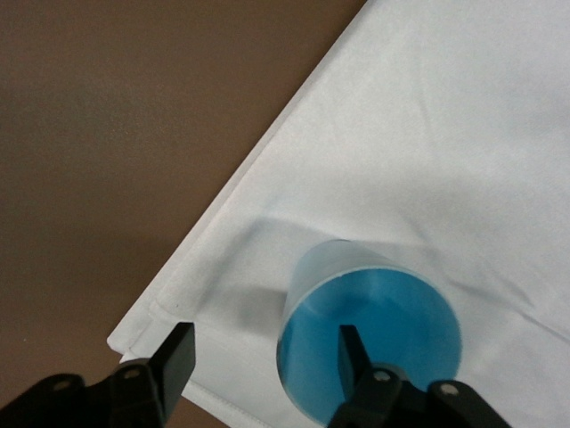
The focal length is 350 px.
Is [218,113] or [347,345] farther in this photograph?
[218,113]

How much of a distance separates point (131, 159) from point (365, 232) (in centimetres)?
15.0

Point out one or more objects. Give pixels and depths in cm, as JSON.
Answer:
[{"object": "blue cup", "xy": [392, 311], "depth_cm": 19.7}]

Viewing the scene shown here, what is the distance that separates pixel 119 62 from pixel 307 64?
0.11 meters

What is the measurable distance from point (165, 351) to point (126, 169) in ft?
0.40

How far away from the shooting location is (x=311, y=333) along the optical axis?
0.658ft

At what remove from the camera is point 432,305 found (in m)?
0.16

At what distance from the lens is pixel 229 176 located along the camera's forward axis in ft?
0.69

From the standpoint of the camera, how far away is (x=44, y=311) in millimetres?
220

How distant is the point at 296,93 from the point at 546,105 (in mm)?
153

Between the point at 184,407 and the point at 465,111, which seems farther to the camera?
the point at 184,407

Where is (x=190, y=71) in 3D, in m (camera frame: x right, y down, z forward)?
(-0.057, -0.085, 0.200)

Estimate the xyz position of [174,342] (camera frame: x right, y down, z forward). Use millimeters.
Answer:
(-45, 49, 136)

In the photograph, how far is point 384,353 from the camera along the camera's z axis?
181 millimetres

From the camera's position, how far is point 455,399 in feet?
0.32

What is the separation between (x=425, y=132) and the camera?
20.9 cm

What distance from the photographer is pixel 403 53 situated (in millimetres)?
200
